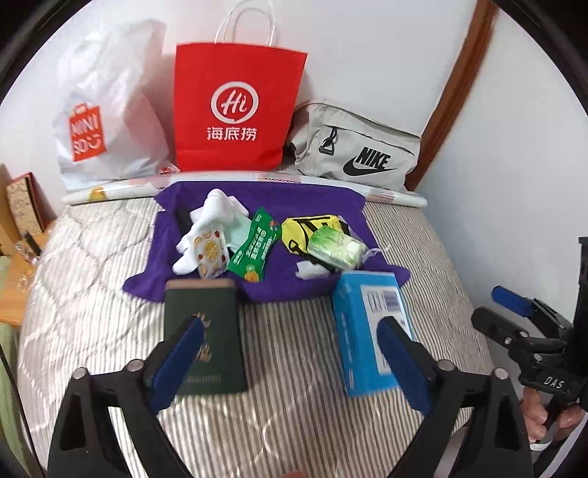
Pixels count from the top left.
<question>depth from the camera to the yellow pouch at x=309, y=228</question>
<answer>~36 cm</answer>
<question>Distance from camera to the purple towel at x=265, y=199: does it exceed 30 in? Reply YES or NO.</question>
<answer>NO</answer>
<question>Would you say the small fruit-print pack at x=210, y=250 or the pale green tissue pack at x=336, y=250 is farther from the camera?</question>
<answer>The pale green tissue pack</answer>
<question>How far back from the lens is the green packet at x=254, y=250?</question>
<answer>~32 cm</answer>
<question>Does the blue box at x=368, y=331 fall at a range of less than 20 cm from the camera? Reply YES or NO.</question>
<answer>NO</answer>
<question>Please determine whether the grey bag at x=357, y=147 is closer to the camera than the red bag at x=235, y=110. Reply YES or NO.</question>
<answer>NO</answer>
